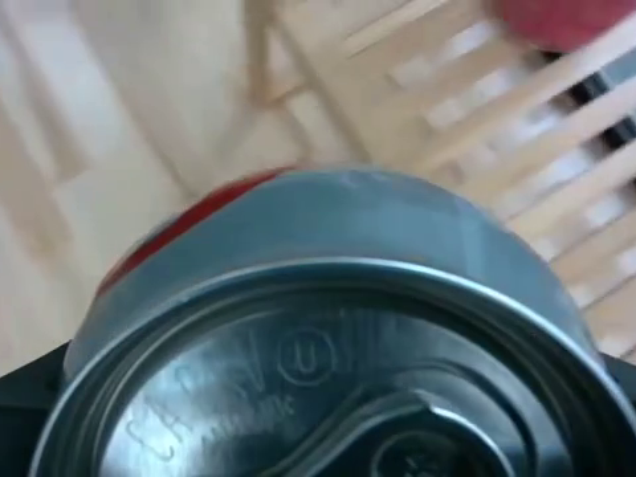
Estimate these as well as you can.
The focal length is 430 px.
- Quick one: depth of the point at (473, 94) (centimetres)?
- 21.9 cm
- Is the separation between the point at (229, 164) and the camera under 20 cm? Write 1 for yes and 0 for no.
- 0
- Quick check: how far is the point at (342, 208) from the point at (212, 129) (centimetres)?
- 33.7 cm
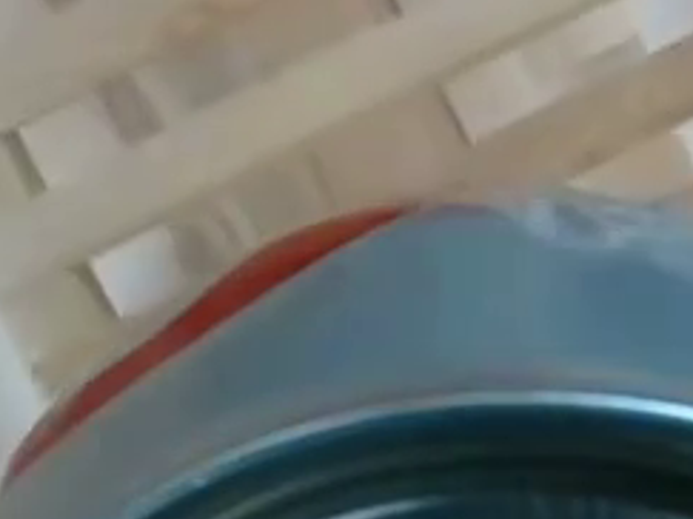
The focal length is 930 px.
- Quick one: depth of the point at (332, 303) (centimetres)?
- 6.3 cm
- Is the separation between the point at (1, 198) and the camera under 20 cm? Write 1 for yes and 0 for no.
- 1
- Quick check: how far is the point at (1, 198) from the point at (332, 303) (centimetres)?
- 12.7 cm
